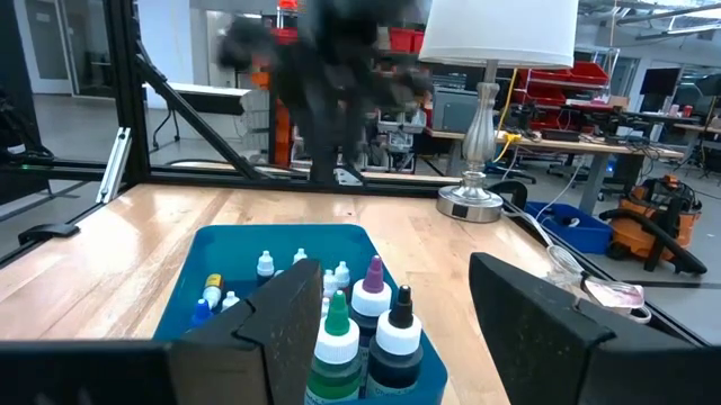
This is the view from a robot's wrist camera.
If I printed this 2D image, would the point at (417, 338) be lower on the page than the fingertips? yes
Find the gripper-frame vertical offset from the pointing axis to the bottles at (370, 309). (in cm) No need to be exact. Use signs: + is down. 10
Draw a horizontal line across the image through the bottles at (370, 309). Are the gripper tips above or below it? above
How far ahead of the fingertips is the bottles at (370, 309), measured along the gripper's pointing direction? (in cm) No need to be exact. 11
